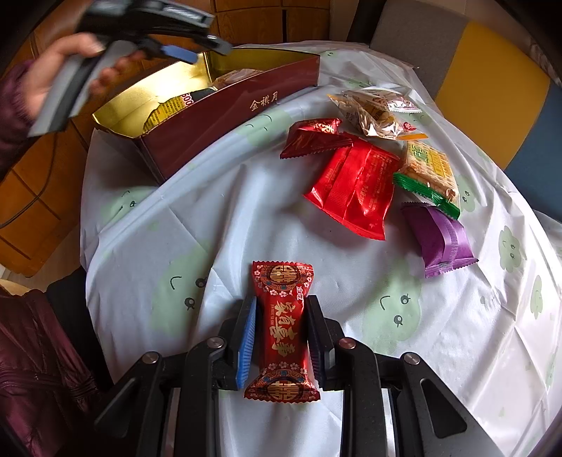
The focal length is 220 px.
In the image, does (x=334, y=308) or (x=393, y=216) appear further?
(x=393, y=216)

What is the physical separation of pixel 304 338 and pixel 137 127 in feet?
1.155

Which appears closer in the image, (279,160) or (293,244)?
(293,244)

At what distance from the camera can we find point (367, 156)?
15.8 cm

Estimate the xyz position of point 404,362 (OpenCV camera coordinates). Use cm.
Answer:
(4.8, 4.5, 6.4)

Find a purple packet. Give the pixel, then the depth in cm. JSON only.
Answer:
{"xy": [439, 239], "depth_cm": 11.5}

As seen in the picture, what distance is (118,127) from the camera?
25.5 centimetres

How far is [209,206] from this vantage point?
6.07 inches

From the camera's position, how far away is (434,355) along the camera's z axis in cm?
10.6

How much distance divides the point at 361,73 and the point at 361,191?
0.323 m

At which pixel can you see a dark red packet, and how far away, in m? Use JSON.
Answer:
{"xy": [316, 139], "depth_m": 0.149}

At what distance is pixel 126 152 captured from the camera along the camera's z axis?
16.6cm

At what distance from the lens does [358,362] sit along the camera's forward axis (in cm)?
6.7

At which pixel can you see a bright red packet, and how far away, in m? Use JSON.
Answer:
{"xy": [355, 186], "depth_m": 0.144}

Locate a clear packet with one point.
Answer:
(376, 113)

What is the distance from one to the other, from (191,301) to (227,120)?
0.531ft

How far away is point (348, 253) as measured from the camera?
0.455 ft

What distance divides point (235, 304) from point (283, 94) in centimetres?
23.4

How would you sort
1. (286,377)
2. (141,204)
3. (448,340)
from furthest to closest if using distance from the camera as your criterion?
(141,204)
(448,340)
(286,377)

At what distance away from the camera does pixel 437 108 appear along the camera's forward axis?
1.591 feet

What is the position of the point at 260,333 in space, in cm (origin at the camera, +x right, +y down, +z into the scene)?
(-1.1, 4.7, 11.0)

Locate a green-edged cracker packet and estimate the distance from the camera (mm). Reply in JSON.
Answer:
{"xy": [429, 172], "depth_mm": 126}
